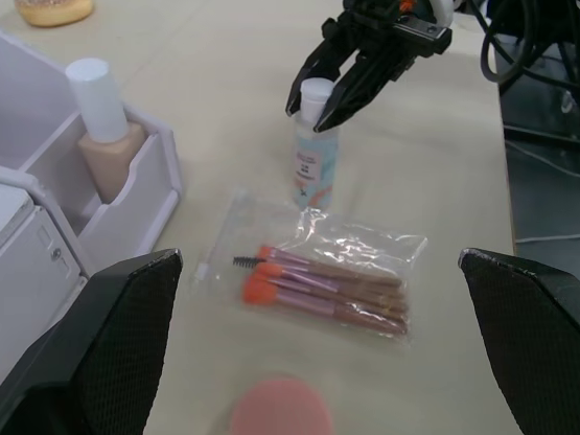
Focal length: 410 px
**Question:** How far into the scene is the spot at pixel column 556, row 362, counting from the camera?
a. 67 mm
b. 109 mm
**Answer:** a. 67 mm

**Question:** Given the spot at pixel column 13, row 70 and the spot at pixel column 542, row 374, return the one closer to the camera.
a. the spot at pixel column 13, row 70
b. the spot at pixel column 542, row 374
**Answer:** b. the spot at pixel column 542, row 374

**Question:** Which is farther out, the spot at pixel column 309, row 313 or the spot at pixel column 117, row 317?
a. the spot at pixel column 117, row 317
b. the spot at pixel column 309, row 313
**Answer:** b. the spot at pixel column 309, row 313

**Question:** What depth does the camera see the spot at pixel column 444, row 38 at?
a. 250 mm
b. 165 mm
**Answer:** a. 250 mm

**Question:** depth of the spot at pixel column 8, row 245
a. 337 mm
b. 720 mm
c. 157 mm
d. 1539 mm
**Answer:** c. 157 mm

